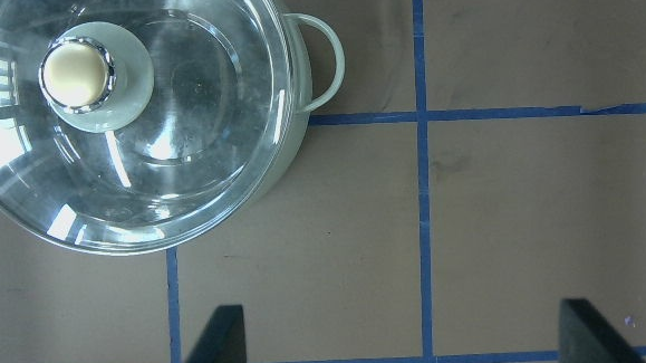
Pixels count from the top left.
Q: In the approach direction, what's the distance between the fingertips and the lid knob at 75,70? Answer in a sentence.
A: The along-axis distance from the fingertips to the lid knob at 75,70 works out to 14.6 centimetres.
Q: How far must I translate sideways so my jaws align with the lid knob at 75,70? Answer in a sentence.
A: The lateral shift required before the jaws line up with the lid knob at 75,70 is 17.7 centimetres left.
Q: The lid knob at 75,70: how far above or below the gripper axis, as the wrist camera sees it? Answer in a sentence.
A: The TCP, moving up or down in the tool frame to center on the lid knob at 75,70, needs to go 7.5 centimetres up.
